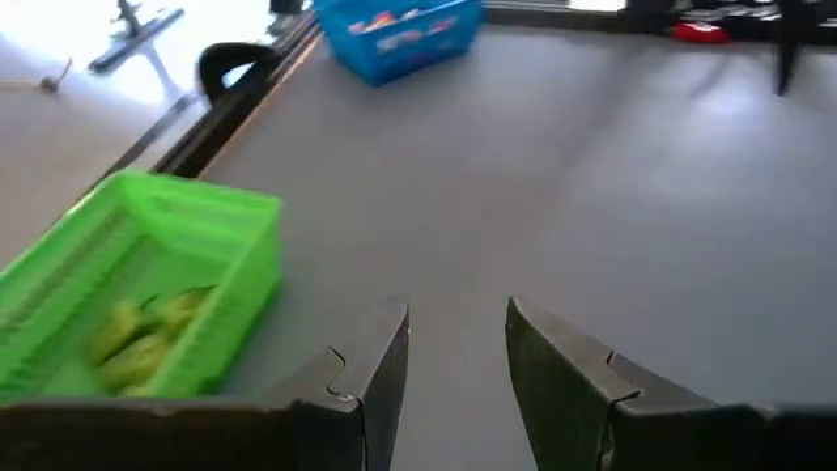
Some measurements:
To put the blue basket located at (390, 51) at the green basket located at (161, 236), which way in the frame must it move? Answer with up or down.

down

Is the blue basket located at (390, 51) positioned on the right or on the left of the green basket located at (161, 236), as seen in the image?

right

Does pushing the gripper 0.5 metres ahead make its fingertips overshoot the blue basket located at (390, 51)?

yes

